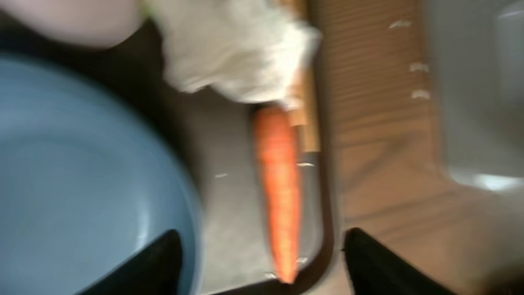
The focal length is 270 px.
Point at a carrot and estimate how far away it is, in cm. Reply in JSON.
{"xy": [273, 129], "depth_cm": 17.7}
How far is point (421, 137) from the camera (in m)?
0.228
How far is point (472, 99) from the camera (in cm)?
19.4
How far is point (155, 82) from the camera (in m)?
0.181
